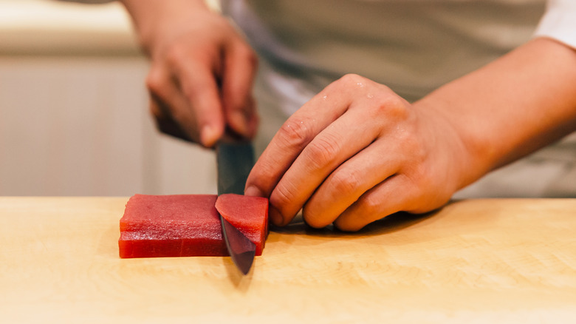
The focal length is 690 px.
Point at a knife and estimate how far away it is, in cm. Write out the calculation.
Pixel: (235, 184)
Edge pixels: (232, 143), (242, 273)
Size in pixels = sqrt((242 - 232)^2 + (273 - 143)^2) = 130 px
True size: about 9.3 cm
Depth = focal length * true size / size in pixels = 690 * 9.3 / 130 = 49.4 cm
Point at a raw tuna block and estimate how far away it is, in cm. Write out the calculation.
Pixel: (189, 225)
Edge pixels: (121, 231), (267, 217)
Size in pixels = sqrt((267 - 121)^2 + (231 - 217)^2) = 147 px
True size: about 8.7 cm
Depth = focal length * true size / size in pixels = 690 * 8.7 / 147 = 40.8 cm
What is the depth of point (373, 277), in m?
0.388
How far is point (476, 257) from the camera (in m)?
0.412
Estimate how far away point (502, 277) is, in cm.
38.9
